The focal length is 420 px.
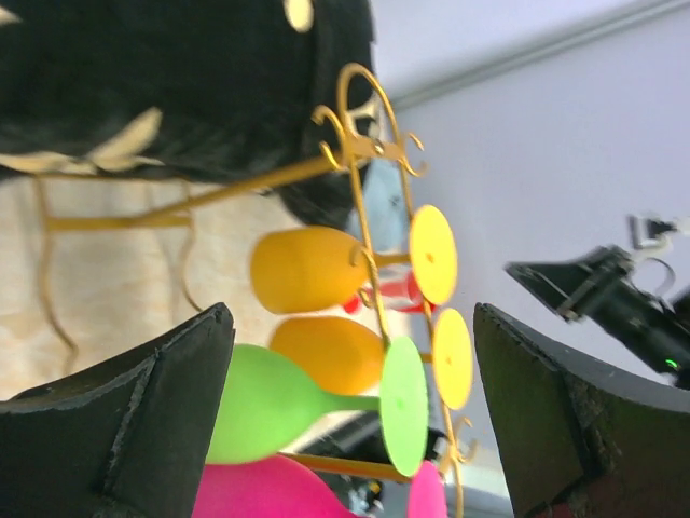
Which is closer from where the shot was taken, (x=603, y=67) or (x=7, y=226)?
(x=7, y=226)

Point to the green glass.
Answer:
[291, 399]

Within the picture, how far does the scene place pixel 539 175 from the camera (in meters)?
0.914

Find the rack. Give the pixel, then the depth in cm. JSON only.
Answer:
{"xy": [356, 183], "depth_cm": 24.5}

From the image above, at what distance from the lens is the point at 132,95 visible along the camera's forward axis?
32.4 centimetres

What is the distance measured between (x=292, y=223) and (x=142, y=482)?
0.631m

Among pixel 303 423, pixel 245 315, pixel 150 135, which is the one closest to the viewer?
pixel 303 423

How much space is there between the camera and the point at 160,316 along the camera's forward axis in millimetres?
488

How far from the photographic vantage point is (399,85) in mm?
1026

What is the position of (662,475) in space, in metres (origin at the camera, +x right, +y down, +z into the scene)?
(0.044, 0.030, 0.059)

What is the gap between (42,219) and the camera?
39.9cm

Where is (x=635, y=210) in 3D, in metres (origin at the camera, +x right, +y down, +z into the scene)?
(0.559, -0.095, 0.818)

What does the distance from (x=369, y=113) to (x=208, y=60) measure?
0.271m

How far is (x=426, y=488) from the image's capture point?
9.49 inches

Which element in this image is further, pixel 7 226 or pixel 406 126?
pixel 406 126

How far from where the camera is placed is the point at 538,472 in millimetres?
95

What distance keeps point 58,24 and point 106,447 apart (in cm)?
30.6

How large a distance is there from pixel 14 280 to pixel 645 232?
0.651 metres

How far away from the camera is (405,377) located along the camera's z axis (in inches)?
9.60
